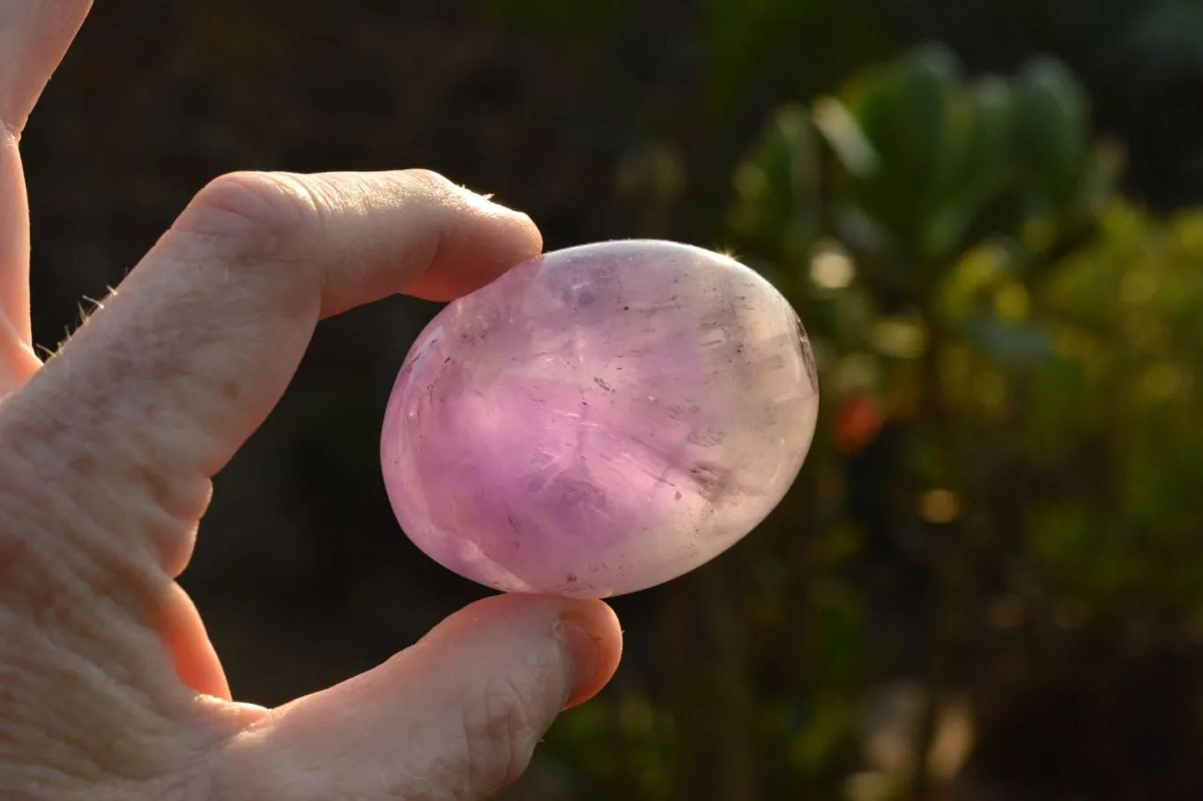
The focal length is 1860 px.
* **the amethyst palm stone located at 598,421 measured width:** 4.6 cm
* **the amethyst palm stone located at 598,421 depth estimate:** 24.7 cm
